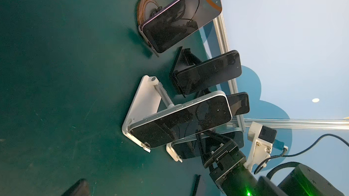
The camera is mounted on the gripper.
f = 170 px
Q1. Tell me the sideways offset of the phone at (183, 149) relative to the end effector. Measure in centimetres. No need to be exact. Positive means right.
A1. +2

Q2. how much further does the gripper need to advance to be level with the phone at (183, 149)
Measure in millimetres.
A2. 200

